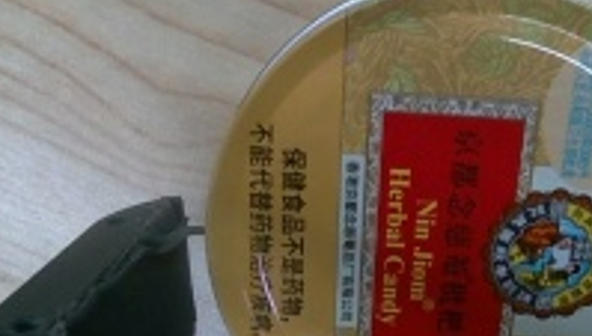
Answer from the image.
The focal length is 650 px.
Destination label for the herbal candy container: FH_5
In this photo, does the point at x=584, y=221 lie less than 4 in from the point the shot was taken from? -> yes
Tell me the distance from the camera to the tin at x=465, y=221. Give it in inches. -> 3.2 in
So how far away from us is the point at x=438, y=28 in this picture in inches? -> 3.0 in
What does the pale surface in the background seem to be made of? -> The surface seems to be made of wood or a wood-grain material.
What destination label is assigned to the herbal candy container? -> The assigned destination label is FH_5.
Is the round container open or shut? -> The round container appears to be shut.
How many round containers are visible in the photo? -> There is one round container visible.
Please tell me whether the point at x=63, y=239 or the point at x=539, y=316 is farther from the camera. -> the point at x=63, y=239
